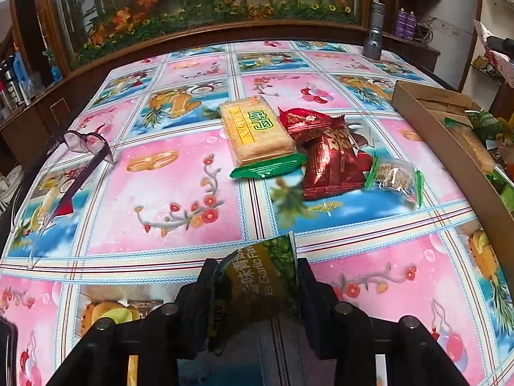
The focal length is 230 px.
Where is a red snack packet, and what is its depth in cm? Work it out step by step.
Location: (332, 172)
Edge pixels: (322, 133), (336, 195)
Size in the image = sqrt((336 - 322)**2 + (195 - 133)**2) = 64 px
Actual size ~ 4.6 cm
Depth = focal length * actual size / size in the image = 230 * 4.6 / 64 = 16.5 cm
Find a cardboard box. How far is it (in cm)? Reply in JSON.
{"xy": [446, 150], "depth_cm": 17.0}
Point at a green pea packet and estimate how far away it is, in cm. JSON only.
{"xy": [256, 285], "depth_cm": 10.6}
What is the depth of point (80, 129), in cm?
27.3
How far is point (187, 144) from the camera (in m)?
0.211
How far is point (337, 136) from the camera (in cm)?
15.7
